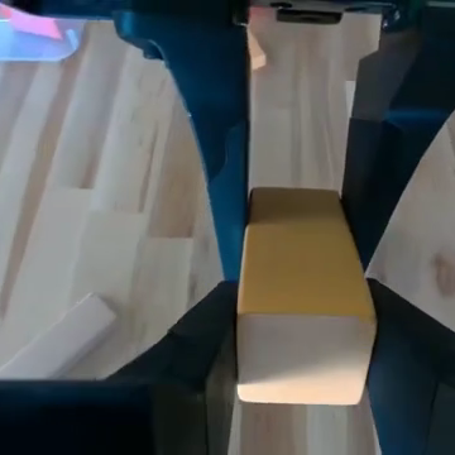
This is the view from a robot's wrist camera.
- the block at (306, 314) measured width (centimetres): 3
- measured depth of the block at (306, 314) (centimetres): 8
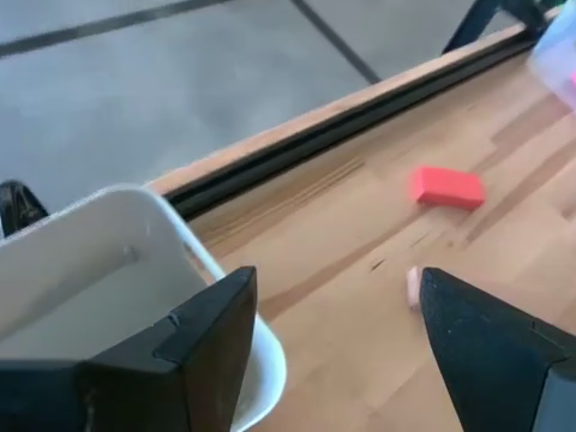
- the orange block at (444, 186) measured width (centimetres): 3
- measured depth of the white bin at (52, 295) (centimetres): 24
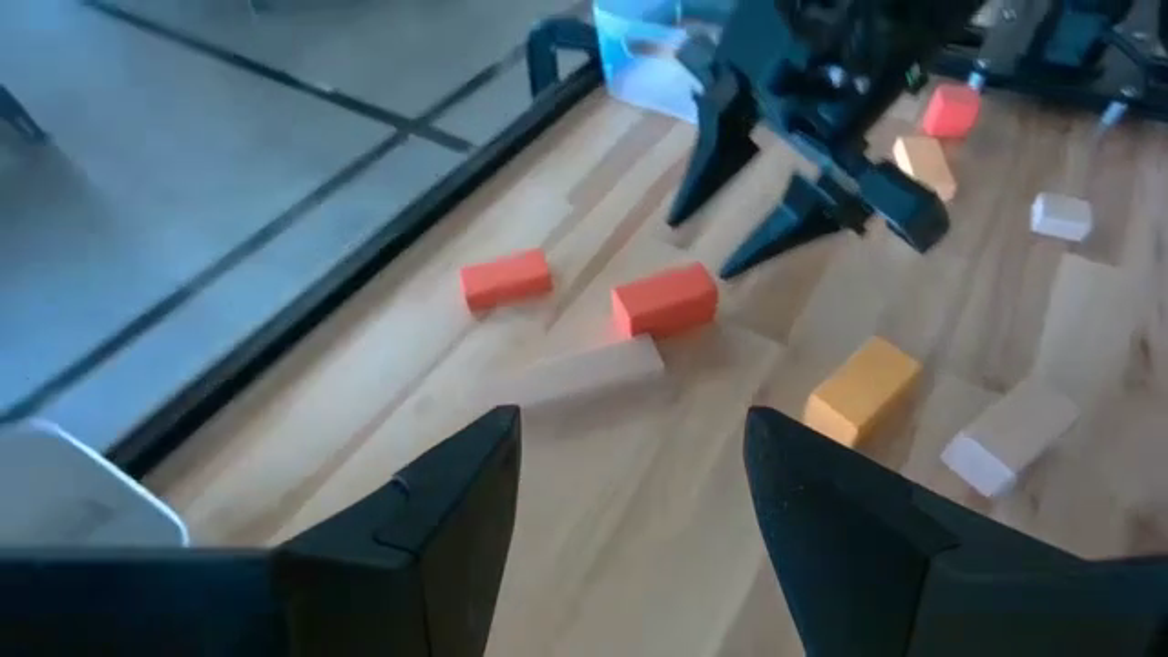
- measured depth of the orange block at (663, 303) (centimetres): 36
